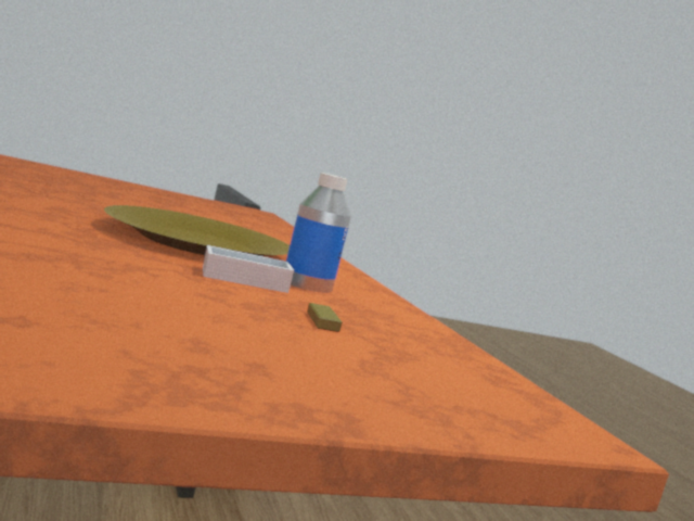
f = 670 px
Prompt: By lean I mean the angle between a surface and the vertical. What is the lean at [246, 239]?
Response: Approx. 72 deg.

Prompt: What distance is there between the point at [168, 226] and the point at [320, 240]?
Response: Approx. 262mm.

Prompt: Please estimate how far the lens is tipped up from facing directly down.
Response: Approx. 82 deg.

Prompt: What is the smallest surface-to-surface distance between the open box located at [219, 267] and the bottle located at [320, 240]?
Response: Approx. 7mm.

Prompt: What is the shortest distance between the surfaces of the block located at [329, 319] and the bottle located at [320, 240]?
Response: Approx. 102mm.

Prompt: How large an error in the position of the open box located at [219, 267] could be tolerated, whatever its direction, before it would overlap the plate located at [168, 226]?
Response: Approx. 24mm.

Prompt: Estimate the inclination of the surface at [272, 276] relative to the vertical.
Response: Approx. 0 deg.

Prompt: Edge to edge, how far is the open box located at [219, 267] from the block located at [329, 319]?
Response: Approx. 70mm.

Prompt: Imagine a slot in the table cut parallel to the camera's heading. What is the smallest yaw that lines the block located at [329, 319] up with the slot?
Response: Approx. 16 deg.

